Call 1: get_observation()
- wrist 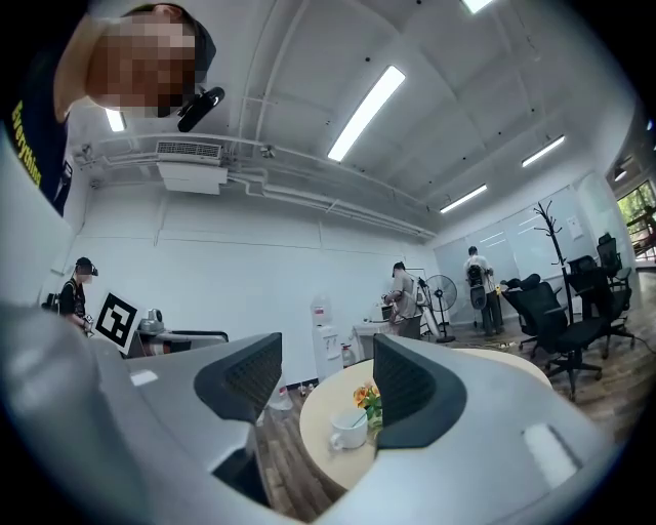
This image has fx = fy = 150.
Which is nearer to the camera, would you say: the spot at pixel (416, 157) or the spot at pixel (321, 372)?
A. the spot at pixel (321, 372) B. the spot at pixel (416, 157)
A
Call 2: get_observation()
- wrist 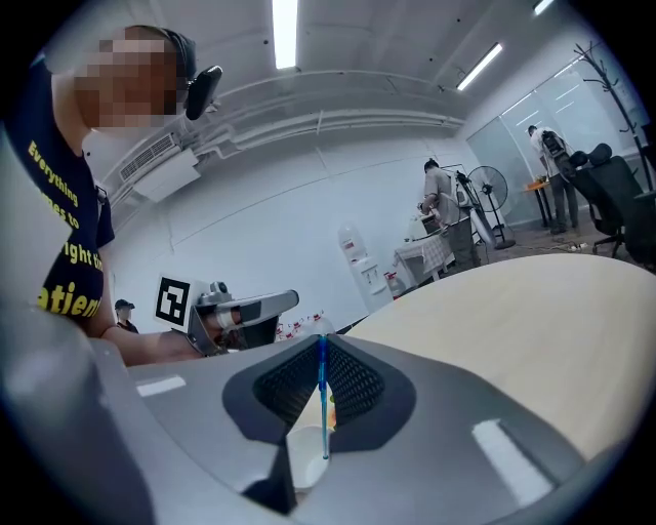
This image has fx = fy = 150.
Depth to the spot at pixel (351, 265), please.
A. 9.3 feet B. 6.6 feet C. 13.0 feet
B
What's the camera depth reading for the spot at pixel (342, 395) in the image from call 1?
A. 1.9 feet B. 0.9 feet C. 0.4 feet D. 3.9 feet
A
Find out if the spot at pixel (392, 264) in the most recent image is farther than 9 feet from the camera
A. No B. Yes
A
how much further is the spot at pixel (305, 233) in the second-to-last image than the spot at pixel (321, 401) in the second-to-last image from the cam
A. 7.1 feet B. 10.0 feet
A
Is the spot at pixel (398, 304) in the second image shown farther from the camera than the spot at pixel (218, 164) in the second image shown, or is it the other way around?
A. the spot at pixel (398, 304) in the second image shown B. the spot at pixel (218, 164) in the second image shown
B
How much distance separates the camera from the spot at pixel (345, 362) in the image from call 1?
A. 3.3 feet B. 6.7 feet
B
